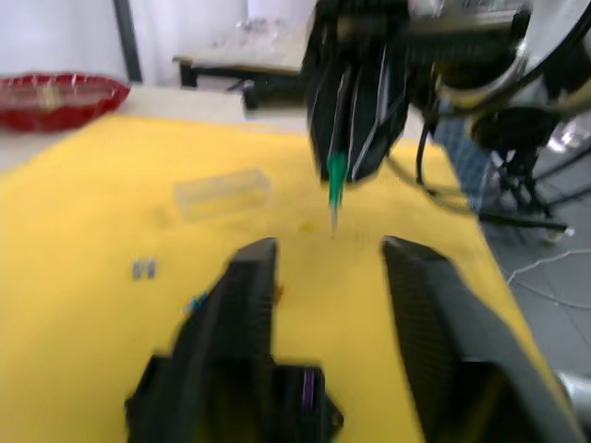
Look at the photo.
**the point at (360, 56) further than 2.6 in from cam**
Yes

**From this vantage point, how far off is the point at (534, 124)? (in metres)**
0.305 m

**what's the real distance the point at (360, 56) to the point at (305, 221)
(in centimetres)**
22.4 cm

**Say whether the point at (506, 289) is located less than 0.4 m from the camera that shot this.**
Yes

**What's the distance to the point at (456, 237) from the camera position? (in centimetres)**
33.8 cm

